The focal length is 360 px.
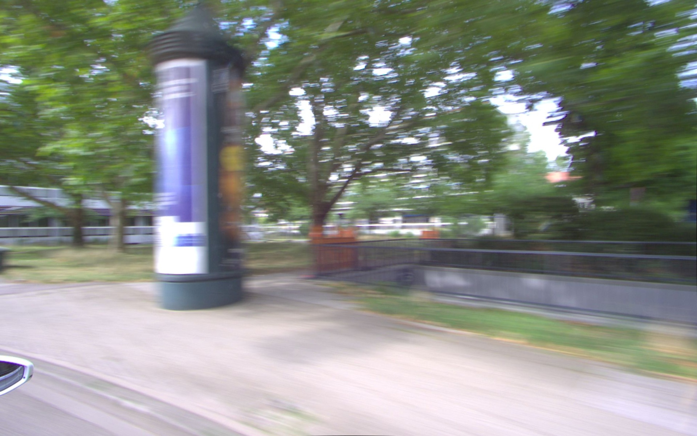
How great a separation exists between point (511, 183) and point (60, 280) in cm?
2546

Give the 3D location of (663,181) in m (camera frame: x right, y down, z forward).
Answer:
(16.51, -2.16, 18.73)

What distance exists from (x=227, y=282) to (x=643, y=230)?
388 inches

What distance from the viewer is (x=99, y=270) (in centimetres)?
1106

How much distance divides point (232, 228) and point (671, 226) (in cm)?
1032

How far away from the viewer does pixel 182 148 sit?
19.2 ft

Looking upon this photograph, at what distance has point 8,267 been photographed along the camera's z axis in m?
11.3

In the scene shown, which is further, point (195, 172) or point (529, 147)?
point (529, 147)

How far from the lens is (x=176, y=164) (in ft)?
19.3

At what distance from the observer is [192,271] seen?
19.3 feet

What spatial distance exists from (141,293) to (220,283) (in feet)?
8.32

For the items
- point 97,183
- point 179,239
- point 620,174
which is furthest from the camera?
point 620,174

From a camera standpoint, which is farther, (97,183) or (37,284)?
(37,284)

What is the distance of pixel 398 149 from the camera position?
774 inches

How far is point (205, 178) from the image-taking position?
5.87 m

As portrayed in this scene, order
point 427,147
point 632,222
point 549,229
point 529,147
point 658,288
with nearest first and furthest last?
point 658,288 → point 632,222 → point 549,229 → point 427,147 → point 529,147

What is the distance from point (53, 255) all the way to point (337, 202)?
13608 millimetres

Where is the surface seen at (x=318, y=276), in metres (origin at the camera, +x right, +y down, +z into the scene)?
(-0.80, 1.29, 9.22)

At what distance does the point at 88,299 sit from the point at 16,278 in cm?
461

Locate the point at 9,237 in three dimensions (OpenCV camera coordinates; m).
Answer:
(-31.01, 1.15, 32.60)

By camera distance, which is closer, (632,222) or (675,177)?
(632,222)

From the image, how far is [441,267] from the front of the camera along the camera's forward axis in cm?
1160

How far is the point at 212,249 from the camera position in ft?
19.3
